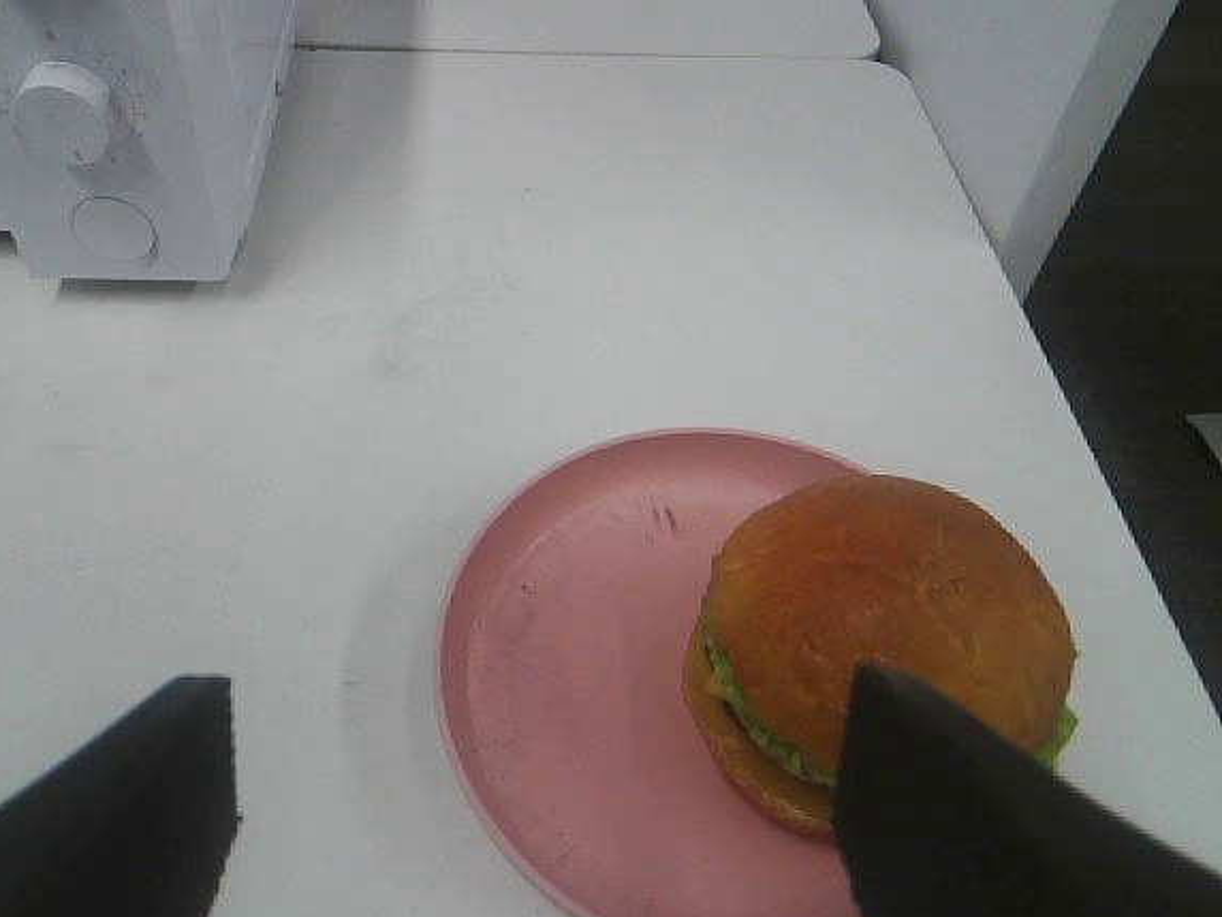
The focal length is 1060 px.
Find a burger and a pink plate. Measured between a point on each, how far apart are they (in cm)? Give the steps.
Burger: pixel (879, 642), depth ≈ 30.2 cm
Pink plate: pixel (558, 708), depth ≈ 38.5 cm
Offset in the image plane ≈ 9.6 cm
Depth offset = 38.5 - 30.2 = 8.3 cm
Total distance = sqrt(offset in the image plane^2 + depth offset^2) = sqrt(9.6^2 + 8.3^2) = 12.7 cm
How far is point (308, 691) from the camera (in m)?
0.392
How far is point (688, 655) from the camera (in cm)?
37.4
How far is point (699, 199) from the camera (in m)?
0.595
